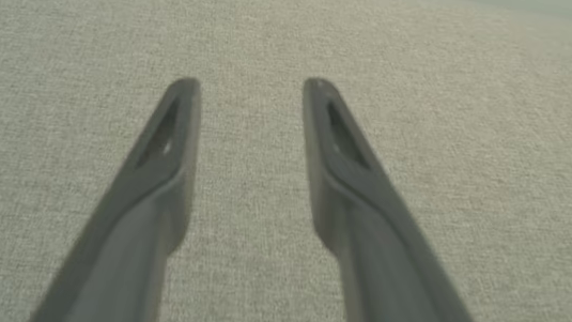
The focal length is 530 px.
**What distance separates the spot at 252,166 from the spot at 16,271? (in mm) A rough figure will do. Digits only.**
108

**What distance is the spot at 252,166 from the camera at? (in mm) A rough figure will do. Digits only.**
249

**What's the length of the vector from the spot at 68,47 to the spot at 404,150? (in mm) A rough figure will do. Digits only.**
193

**distance from the spot at 16,66 to the spot at 542,216? (in mm) A rough figure will do. Digits only.**
276

**Please report the distance between the lens and the spot at 68,47. (in mm) A rough figure will do. Digits only.**
280

**Depth estimate for the spot at 542,216, please. (in mm) A rough figure will do. Digits only.**
271

